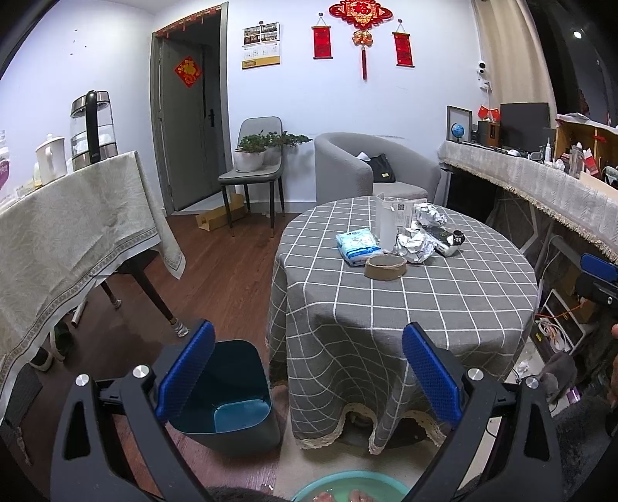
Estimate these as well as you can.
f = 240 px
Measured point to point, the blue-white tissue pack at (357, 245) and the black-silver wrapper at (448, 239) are 6.3 inches apart.
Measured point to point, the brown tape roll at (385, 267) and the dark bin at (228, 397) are 24.4 inches apart.
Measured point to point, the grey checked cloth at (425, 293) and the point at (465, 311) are 2.3 inches apart.
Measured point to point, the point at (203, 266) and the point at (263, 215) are 32.8 inches apart.
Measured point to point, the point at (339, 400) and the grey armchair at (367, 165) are 38.7 inches apart.
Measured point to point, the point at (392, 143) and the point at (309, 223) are 55.9 inches apart.
